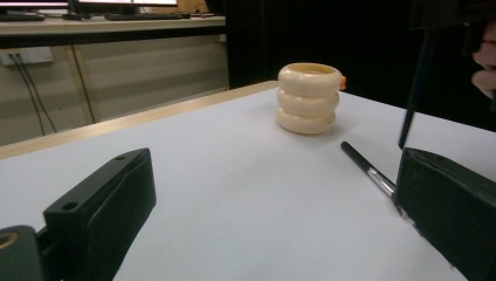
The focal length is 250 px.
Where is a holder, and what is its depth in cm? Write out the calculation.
Pixel: (308, 98)
Edge pixels: (277, 96), (338, 100)
Span in pixels = sqrt((338 - 277)**2 + (100 - 96)**2) = 61 px
Actual span ~ 9.5 cm
Depth = focal length * actual span / span in pixels = 250 * 9.5 / 61 = 38.9 cm
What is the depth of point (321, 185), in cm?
30.4
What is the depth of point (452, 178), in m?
0.069
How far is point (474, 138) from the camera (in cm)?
41.9
